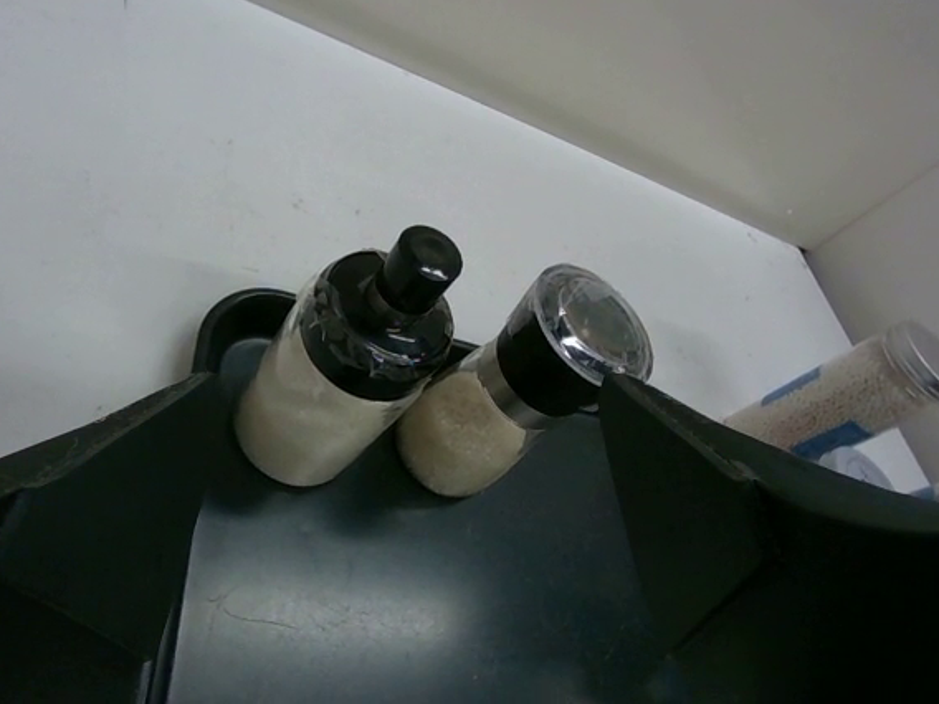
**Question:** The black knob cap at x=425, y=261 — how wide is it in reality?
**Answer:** 24 mm.

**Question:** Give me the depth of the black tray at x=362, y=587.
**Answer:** 294 mm.

